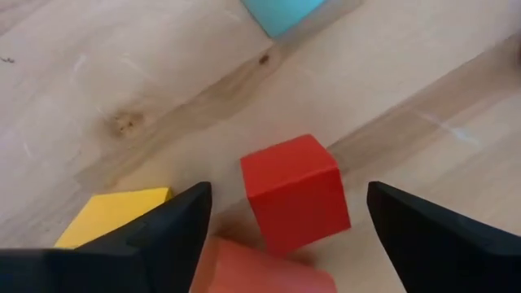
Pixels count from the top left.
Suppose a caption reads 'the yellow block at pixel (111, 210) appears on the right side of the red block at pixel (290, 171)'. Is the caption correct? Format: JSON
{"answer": "no"}
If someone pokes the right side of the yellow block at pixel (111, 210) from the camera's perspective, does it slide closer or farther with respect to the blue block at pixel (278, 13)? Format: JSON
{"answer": "farther"}
